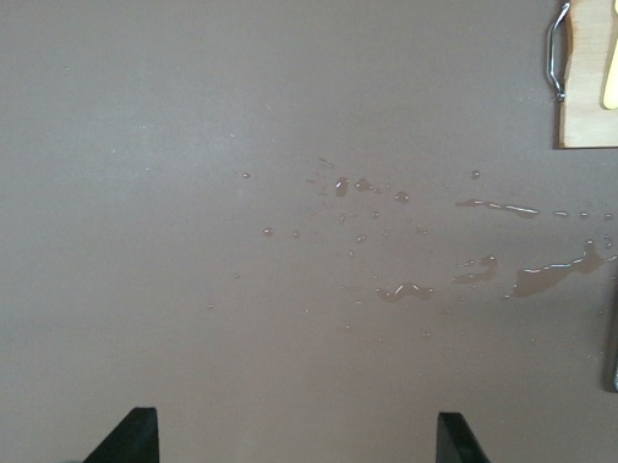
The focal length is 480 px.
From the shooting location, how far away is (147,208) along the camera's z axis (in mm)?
648

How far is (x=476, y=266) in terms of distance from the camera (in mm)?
628

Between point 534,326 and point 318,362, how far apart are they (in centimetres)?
30.2

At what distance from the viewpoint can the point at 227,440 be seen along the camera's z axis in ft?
2.229

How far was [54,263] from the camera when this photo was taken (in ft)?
2.181

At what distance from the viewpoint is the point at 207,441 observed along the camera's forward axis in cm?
68.1

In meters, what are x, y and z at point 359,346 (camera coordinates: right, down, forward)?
(0.070, 0.161, 0.651)

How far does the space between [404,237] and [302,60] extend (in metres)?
0.263

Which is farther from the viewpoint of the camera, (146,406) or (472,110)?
(146,406)

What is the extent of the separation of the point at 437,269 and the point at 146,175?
0.409 m

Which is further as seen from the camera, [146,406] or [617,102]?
[146,406]

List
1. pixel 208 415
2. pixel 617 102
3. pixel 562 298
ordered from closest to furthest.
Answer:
pixel 617 102 → pixel 562 298 → pixel 208 415

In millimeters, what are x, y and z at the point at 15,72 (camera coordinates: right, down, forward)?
(-380, -205, 639)

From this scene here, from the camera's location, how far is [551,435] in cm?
64.7

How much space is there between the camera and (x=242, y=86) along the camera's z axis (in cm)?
62.2

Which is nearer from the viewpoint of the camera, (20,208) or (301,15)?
(301,15)

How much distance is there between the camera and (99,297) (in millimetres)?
667

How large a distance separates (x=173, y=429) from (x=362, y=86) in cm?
54.9

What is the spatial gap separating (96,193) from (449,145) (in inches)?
18.62

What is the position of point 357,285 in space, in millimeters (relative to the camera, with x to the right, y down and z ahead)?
(67, 74, 642)

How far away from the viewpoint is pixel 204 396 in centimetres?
67.4

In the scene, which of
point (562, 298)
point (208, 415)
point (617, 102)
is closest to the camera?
point (617, 102)

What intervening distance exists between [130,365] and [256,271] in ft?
0.758
